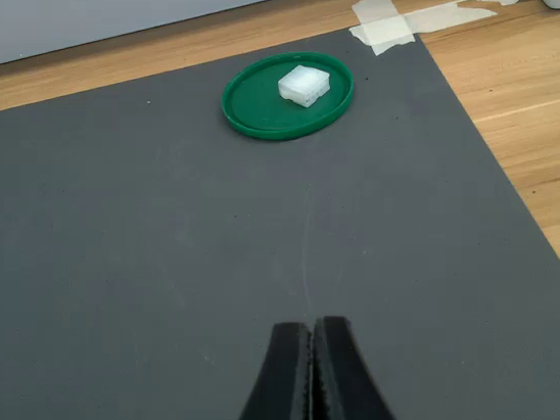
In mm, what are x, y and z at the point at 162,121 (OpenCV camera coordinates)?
(-80, -61, 424)

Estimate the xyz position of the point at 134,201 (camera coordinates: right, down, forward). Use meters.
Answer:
(-0.087, -0.005, 0.371)

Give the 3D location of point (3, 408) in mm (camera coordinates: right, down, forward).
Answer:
(-126, 90, 288)

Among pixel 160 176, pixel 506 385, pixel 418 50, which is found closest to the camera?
pixel 506 385

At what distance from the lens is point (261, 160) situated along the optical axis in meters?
0.378

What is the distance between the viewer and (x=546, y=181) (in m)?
0.329

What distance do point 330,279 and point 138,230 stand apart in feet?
0.387

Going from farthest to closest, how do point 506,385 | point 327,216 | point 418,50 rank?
point 418,50
point 327,216
point 506,385

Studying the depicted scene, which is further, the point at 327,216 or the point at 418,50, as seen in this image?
the point at 418,50

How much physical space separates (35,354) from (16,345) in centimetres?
1.3

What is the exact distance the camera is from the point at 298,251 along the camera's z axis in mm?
321

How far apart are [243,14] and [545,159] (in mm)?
276

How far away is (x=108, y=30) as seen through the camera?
0.499 meters

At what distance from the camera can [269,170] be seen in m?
0.370

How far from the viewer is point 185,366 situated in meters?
0.286

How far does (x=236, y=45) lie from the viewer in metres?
0.477

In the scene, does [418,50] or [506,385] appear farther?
[418,50]

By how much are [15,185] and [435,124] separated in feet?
0.877

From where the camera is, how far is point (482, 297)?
0.283 metres

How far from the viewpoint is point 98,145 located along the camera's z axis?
418 mm

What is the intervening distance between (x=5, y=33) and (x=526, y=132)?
38.6 cm

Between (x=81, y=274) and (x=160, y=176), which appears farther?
(x=160, y=176)

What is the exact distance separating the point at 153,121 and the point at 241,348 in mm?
199
